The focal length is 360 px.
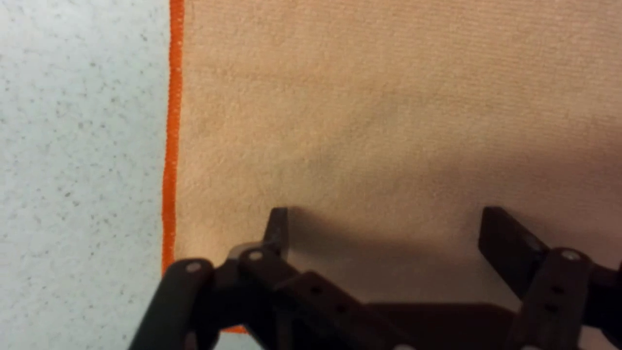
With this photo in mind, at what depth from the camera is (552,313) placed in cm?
8.3

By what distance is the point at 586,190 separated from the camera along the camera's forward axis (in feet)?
0.498

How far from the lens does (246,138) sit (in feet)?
0.520

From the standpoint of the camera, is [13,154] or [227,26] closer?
[227,26]

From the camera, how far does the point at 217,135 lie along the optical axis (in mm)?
159

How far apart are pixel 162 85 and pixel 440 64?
11.8cm

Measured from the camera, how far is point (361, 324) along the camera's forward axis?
0.255 feet

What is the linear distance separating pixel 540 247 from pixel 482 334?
58mm

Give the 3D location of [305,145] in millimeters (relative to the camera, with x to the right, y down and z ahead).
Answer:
(-3, -13, 157)

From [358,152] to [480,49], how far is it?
63 millimetres

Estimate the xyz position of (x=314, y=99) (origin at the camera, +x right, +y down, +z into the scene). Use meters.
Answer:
(0.001, -0.032, 0.152)

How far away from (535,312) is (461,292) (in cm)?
9.2

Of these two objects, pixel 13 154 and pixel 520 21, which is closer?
pixel 520 21

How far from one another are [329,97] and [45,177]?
142mm

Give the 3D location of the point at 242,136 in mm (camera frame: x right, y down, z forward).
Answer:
(-31, -17, 159)

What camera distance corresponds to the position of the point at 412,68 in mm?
145

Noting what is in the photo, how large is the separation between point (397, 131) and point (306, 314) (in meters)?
0.093

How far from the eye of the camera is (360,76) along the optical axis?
148mm

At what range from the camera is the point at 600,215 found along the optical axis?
0.154 meters

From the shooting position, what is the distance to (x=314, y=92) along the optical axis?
15.1cm

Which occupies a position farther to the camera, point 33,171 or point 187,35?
point 33,171
